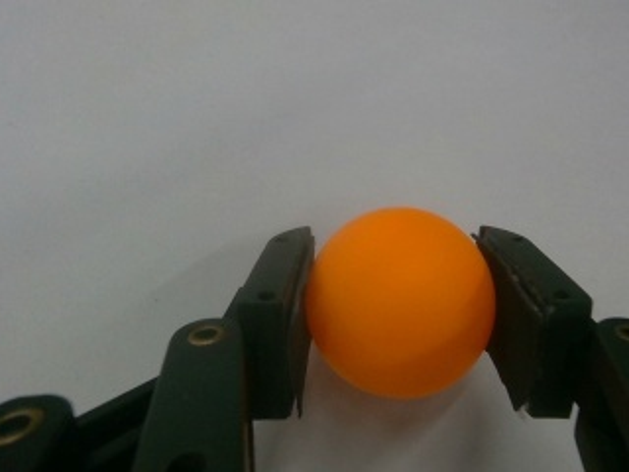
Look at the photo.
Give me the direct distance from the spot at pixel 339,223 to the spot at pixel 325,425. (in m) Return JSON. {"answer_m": 0.059}
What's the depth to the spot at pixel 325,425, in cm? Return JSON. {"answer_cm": 10.1}
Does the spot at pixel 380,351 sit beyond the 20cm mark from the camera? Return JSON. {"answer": false}
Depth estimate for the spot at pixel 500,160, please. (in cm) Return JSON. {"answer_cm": 15.5}
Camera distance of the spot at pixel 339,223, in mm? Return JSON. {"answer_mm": 133}
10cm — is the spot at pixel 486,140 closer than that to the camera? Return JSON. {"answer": false}
